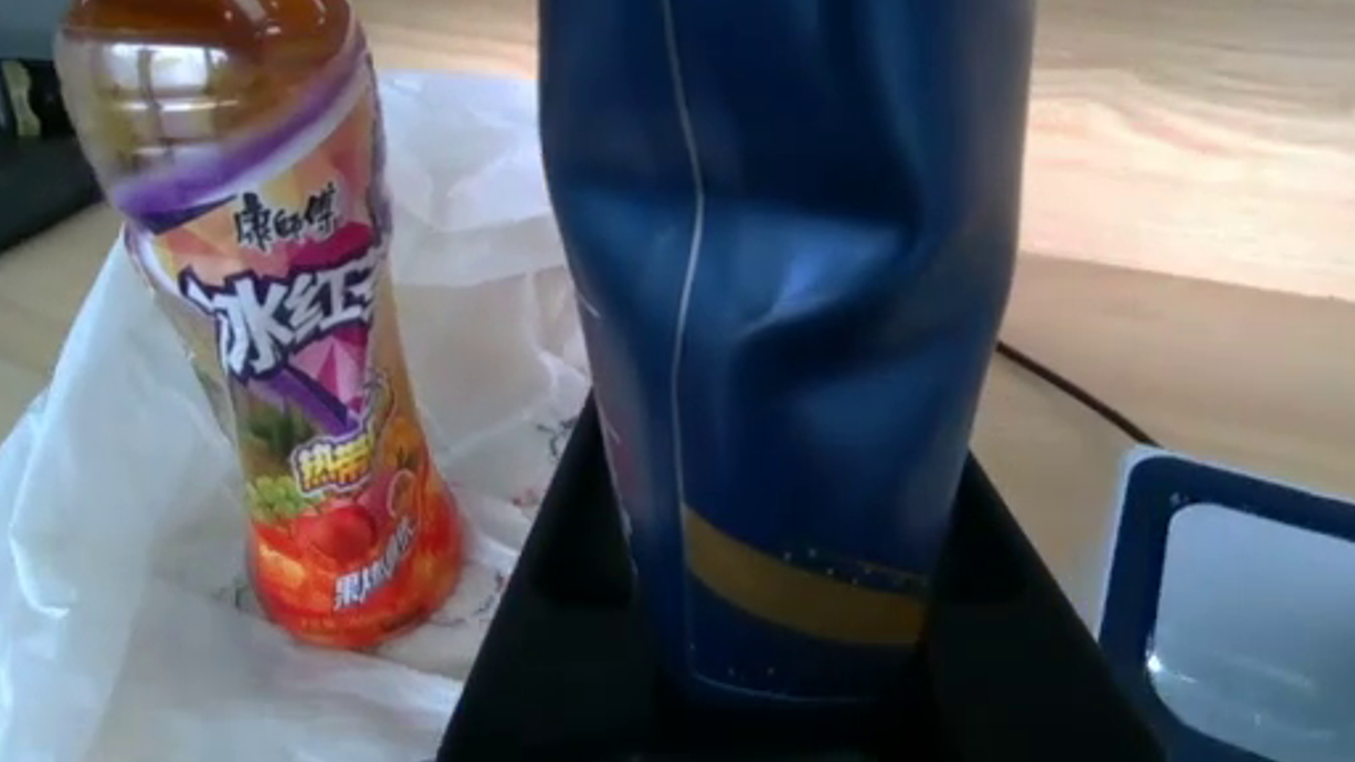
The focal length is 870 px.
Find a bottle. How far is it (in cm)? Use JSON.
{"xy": [210, 48], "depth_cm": 17.1}
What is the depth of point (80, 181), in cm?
55.1
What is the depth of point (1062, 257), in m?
0.485
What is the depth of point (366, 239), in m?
0.206
